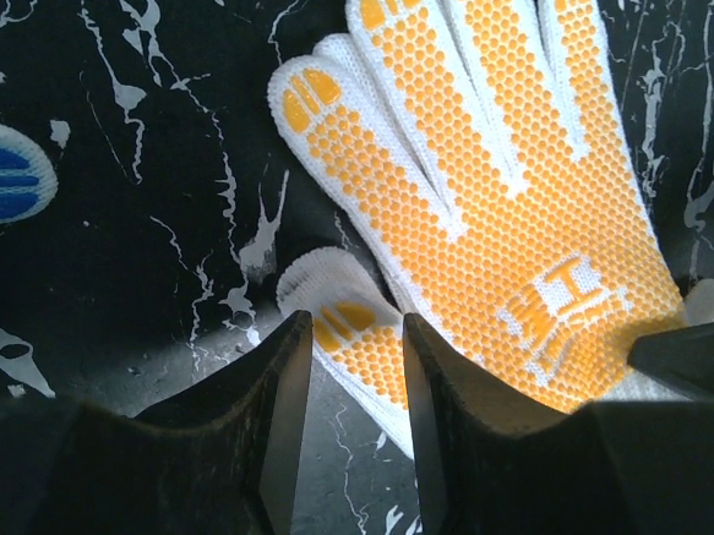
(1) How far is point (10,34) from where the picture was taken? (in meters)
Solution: 0.123 m
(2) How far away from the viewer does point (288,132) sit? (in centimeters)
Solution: 14.6 cm
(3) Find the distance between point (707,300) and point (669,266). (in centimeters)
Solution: 3.2 cm
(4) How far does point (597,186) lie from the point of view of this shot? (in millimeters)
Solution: 183 mm
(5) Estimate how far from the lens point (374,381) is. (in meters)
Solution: 0.172 m
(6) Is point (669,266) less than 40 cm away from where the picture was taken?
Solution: yes
